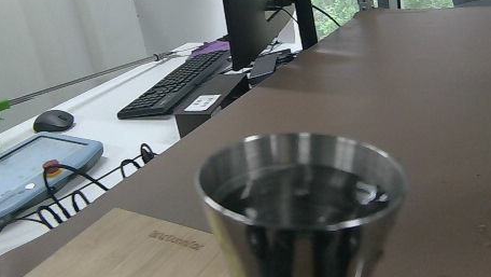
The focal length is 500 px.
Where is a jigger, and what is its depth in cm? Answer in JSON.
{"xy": [300, 206], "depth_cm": 12.1}
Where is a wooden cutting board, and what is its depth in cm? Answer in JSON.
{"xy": [138, 271], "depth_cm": 48.6}
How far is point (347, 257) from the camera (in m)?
0.097
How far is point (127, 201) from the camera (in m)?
0.648
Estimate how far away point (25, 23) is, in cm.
262.8
